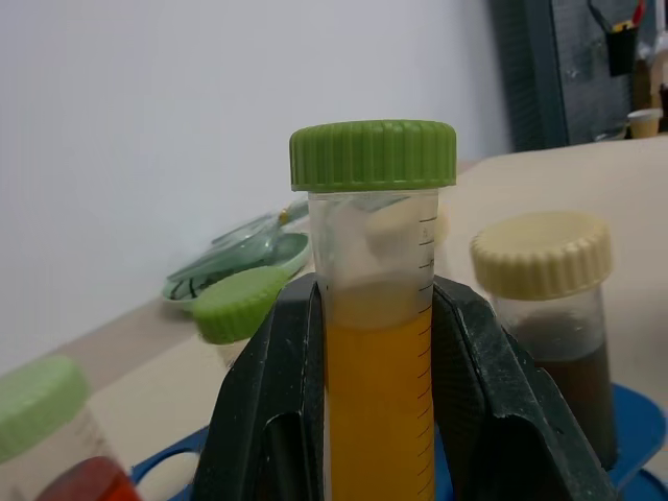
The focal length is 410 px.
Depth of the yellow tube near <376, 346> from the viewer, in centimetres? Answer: 8.1 centimetres
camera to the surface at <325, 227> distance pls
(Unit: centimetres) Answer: 8.0 centimetres
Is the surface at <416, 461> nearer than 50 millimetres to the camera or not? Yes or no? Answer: no
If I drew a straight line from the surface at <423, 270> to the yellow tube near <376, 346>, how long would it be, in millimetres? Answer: 17 millimetres
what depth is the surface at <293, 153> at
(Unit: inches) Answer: 3.1 inches
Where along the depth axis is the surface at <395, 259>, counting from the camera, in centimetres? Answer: 7.7 centimetres
